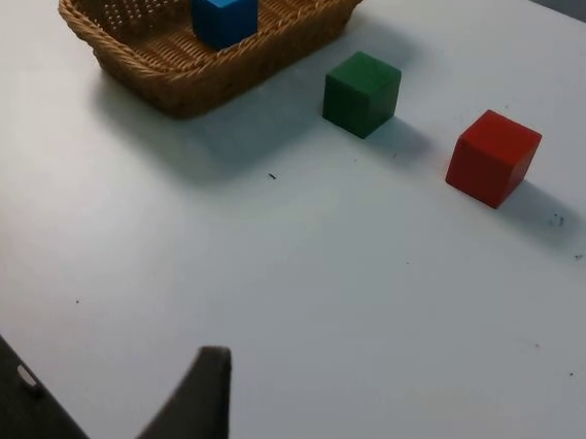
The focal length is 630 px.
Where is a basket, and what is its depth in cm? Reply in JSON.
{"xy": [131, 14], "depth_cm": 66.9}
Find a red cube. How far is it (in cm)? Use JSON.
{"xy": [495, 149], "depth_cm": 49.8}
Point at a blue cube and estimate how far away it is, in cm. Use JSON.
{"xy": [222, 2], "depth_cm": 61.8}
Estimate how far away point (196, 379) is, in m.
0.10
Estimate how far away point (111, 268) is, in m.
0.48
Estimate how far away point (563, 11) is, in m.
0.79
